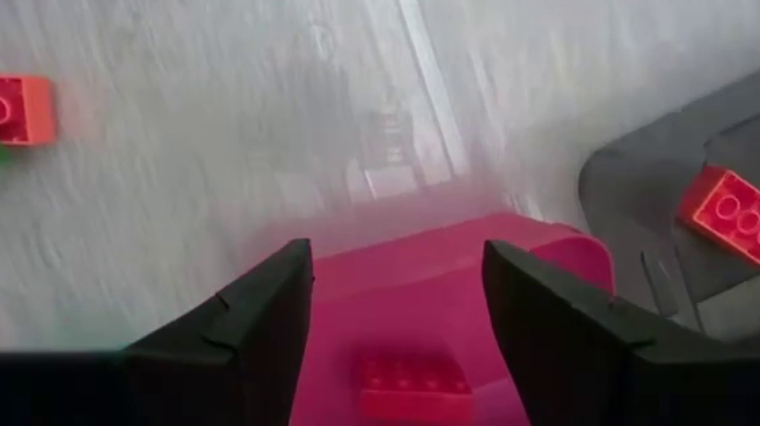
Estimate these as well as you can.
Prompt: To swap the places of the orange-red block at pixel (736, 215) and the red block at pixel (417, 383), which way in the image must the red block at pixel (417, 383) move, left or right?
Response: right

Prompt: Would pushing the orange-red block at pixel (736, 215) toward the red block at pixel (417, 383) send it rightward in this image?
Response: no

